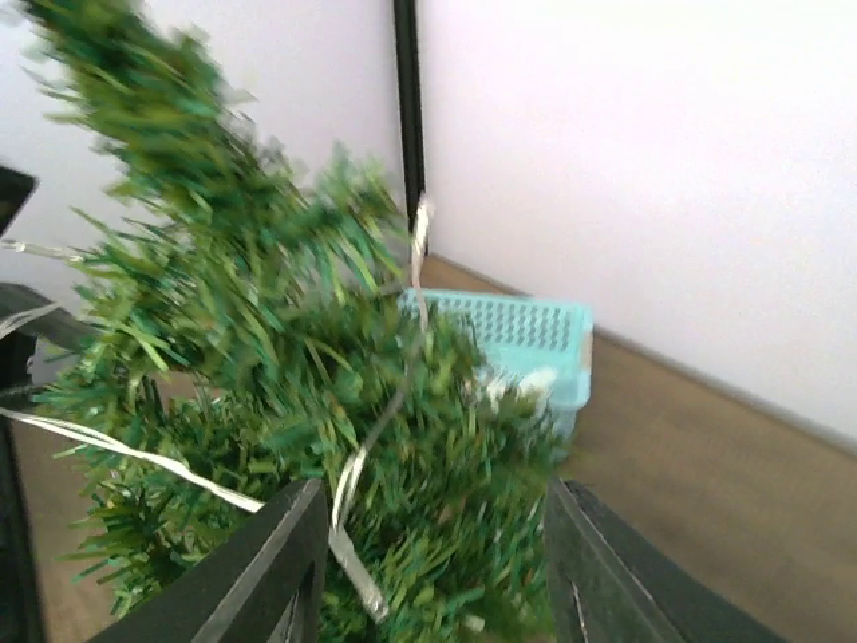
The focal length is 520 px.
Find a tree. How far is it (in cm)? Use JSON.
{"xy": [228, 294], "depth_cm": 13.0}
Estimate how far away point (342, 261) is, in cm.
14.1
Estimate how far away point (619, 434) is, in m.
0.591
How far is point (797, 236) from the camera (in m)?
0.552
